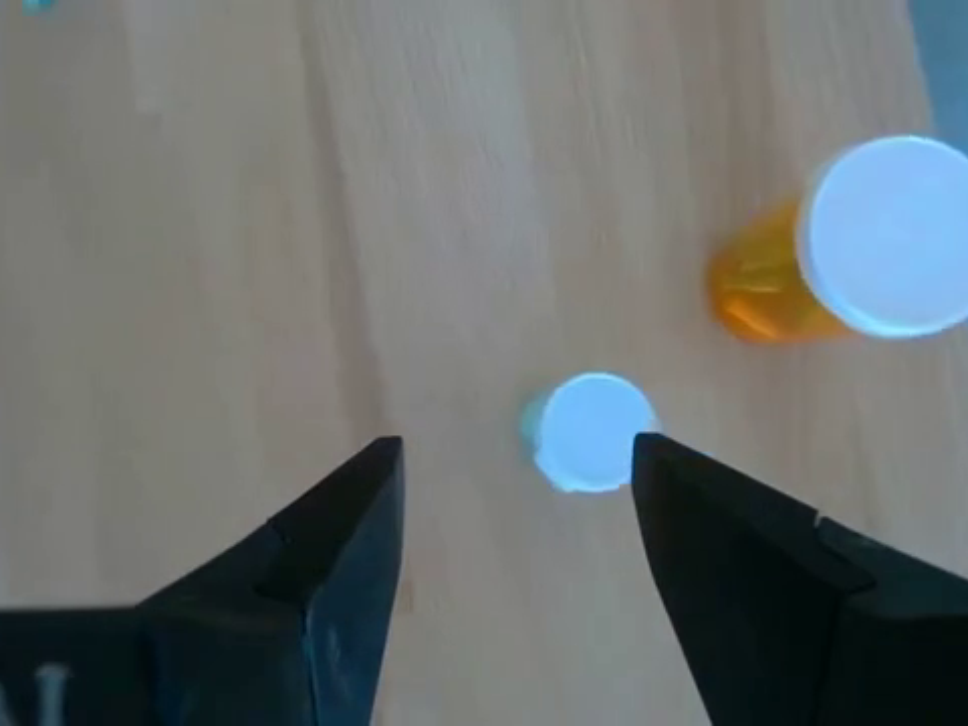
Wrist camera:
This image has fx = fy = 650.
Aligning the claw with the larger orange bottle at column 862, row 251 in the tool frame takes 3.1 inches to the right and 1.1 inches up.
The small green bottle at column 583, row 432 has a depth from the camera of 5.5 inches.
Projected onto the approach axis, the distance from the fingertips to the larger orange bottle at column 862, row 251 comes to 1.7 inches.
In this image, the small green bottle at column 583, row 432 sits on the gripper's right.
